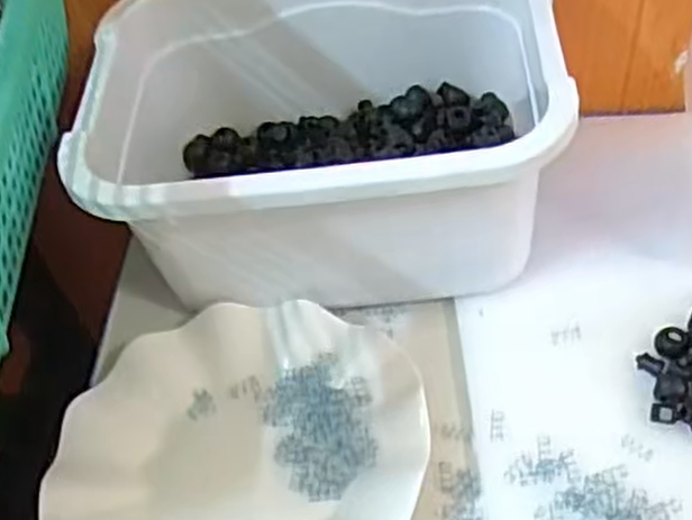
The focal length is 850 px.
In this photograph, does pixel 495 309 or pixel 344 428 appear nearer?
pixel 344 428

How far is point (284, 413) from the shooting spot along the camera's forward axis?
17.52 inches

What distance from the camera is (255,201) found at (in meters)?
0.397

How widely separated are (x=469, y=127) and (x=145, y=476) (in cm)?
27.6

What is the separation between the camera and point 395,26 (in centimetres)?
53.6

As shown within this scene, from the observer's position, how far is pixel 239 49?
0.551m

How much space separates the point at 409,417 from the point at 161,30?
27.9 cm

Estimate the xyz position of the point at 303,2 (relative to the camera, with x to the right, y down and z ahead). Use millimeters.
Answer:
(-25, -155, 527)

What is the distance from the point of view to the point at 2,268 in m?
0.367

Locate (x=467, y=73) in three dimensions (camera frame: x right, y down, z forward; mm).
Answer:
(78, -119, 548)

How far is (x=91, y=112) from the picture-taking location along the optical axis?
458 millimetres

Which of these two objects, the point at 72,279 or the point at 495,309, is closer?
the point at 495,309

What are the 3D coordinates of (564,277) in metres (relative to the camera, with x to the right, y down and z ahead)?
(0.125, 0.010, 0.479)

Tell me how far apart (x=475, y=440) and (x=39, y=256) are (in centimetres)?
39.8

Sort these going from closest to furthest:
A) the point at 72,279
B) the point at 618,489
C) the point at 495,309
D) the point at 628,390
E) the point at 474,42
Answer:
the point at 618,489 → the point at 628,390 → the point at 495,309 → the point at 474,42 → the point at 72,279

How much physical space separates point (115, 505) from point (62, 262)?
1.026ft

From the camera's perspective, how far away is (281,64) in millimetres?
559

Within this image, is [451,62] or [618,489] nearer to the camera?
[618,489]

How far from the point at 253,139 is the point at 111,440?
22.6cm

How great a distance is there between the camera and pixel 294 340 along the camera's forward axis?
0.468 meters

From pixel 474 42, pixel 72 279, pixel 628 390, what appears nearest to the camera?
pixel 628 390

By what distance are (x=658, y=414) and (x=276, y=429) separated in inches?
7.72

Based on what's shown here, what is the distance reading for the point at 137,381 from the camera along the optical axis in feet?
1.515
